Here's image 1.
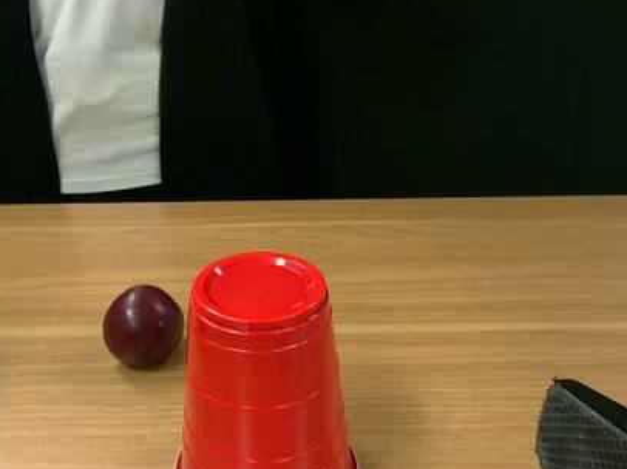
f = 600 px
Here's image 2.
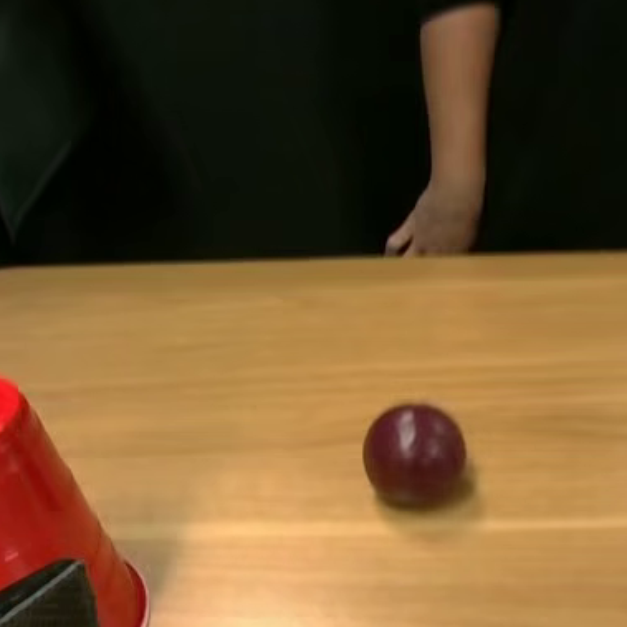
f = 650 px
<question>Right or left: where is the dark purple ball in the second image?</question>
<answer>Right</answer>
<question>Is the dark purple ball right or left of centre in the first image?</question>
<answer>Left</answer>
